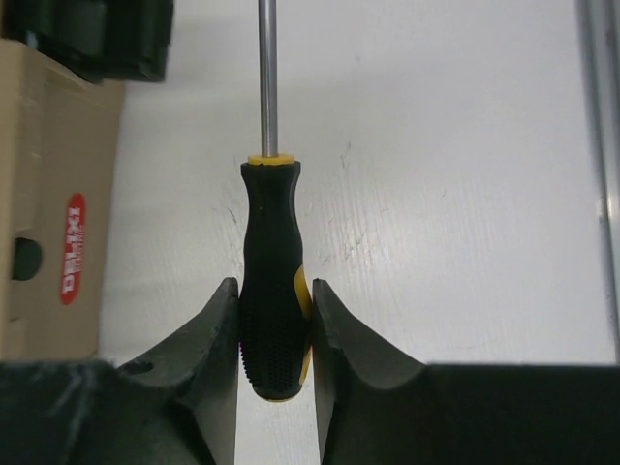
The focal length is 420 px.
- Please report the distance between the lens and the spot at pixel (591, 255). Tell me briefly.
- 14.0 inches.
- Looking from the camera, how much further away is the spot at pixel (387, 204) than the spot at pixel (288, 312)? Tell me briefly.
- Around 8.5 inches deeper.
- What's the range from the camera to the spot at pixel (100, 89)? Tell me briefly.
- Roughly 11.1 inches.
- Can you tell how far the spot at pixel (87, 191) is from the camera? Answer in a sentence.
- I'd estimate 11.3 inches.
- Tell me: the spot at pixel (261, 307) or the spot at pixel (450, 310), which is nearer the camera? Answer in a sentence.
- The spot at pixel (261, 307) is closest.
